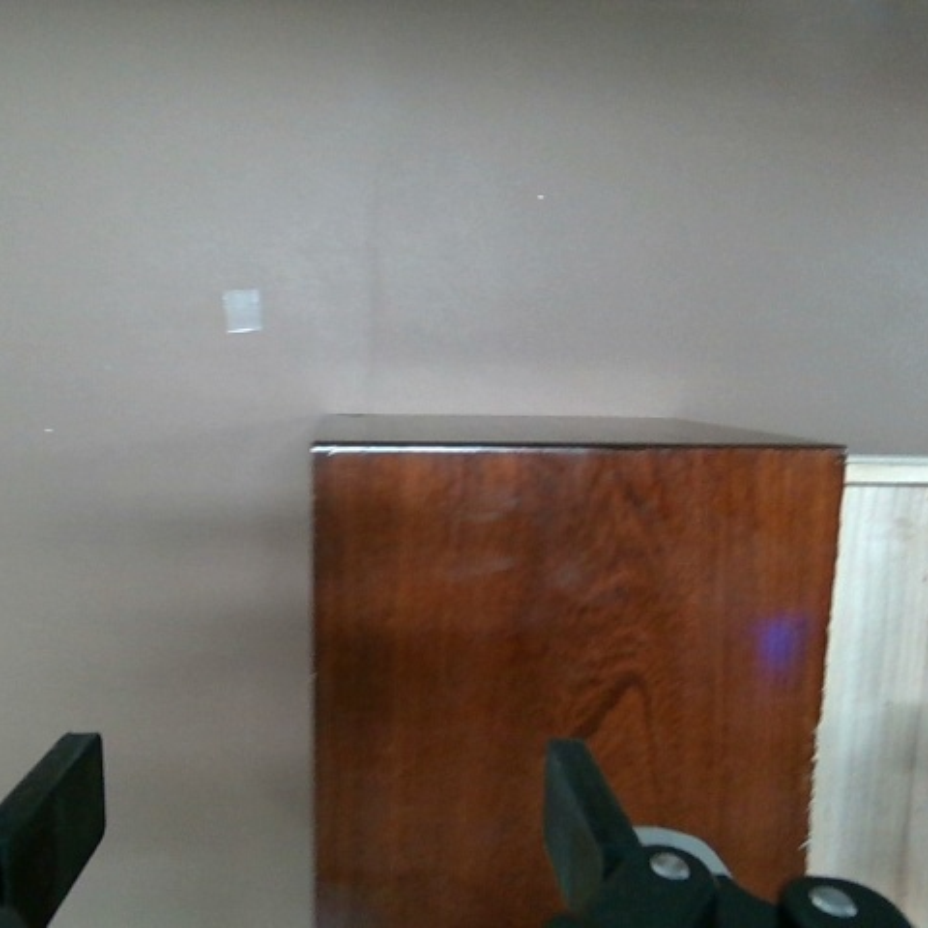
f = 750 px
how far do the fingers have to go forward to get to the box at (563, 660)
19.3 centimeters
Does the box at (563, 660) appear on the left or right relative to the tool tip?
Right
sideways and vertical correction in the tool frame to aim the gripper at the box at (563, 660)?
Right 10.2 centimeters, then down 4.5 centimeters
